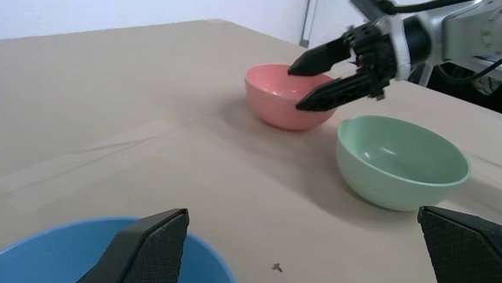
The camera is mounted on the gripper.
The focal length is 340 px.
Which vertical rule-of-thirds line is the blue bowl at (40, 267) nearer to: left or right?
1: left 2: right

1

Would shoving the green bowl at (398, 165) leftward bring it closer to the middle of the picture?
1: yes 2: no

1

